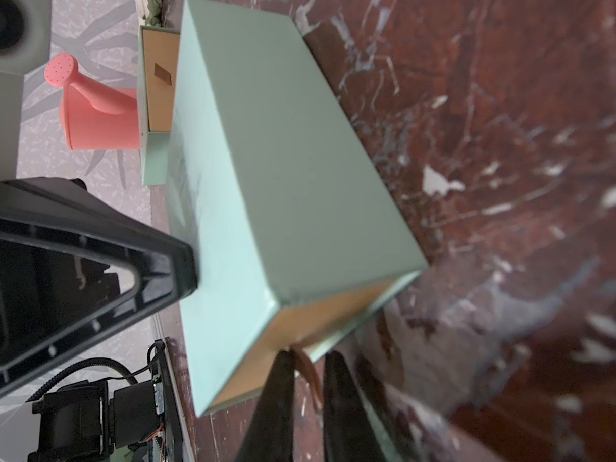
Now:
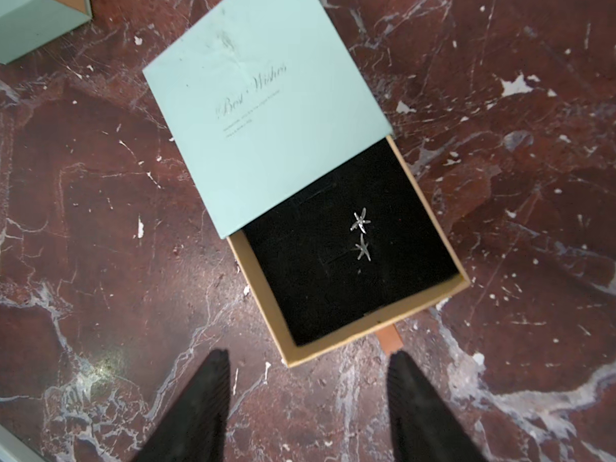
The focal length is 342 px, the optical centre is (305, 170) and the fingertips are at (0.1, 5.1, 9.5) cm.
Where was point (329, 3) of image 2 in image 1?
[310, 24]
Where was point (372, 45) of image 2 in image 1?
[365, 64]
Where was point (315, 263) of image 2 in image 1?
out of view
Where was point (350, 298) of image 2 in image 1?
out of view
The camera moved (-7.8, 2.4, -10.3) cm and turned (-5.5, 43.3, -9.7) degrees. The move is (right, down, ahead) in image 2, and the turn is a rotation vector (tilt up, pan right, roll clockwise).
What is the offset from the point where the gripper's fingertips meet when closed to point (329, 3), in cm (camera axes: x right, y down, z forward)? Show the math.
Match in image 1: (310, 24)
Lens distortion: small
Without the rotation = (310, 24) rotated by (5.5, -43.3, 9.7) degrees = (29, -97)
Disparity in x = 29 - 329 = -300 px
Pixels from centre = 29 - 305 = -276 px
Depth = (focal length * move right - pixels from centre * move ahead) / disparity = (342 * (-7.8) - (-276) * (-10.3)) / (-300) = (-2667.6 - 2842.8) / (-300) = -5510.4 / (-300) = 18.4 cm
Right of the camera ~ 1.4 cm
Down from the camera ~ -8.4 cm
From the fingertips = (right, down, depth) - fingertips = (1.4, -8.4, 18.4) - (0.1, 5.1, 9.5) = (1.3, -13.5, 8.9) cm
If I closed now, would that point be between the fingertips? no
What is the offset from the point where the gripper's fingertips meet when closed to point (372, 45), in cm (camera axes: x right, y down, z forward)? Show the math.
Match in image 1: (365, 64)
Lens distortion: small
Without the rotation = (365, 64) rotated by (5.5, -43.3, 9.7) degrees = (105, -6)
Disparity in x = 105 - 372 = -267 px
Pixels from centre = 105 - 305 = -200 px
Depth = (focal length * move right - pixels from centre * move ahead) / disparity = (342 * (-7.8) - (-200) * (-10.3)) / (-267) = (-2667.6 - 2060) / (-267) = -4727.6 / (-267) = 17.7 cm
Right of the camera ~ 3.5 cm
Down from the camera ~ -6.0 cm
From the fingertips = (right, down, depth) - fingertips = (3.5, -6.0, 17.7) - (0.1, 5.1, 9.5) = (3.4, -11.1, 8.2) cm
If I closed now, would that point be between the fingertips? no
